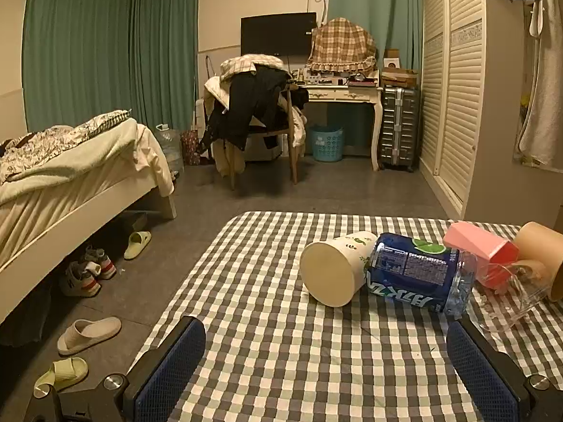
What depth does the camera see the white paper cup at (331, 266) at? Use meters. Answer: 0.289
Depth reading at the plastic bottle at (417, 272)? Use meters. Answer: 0.277
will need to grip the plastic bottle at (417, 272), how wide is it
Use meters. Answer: 0.068
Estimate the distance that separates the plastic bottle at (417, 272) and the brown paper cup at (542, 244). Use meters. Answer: 0.185
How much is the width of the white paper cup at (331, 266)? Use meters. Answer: 0.069
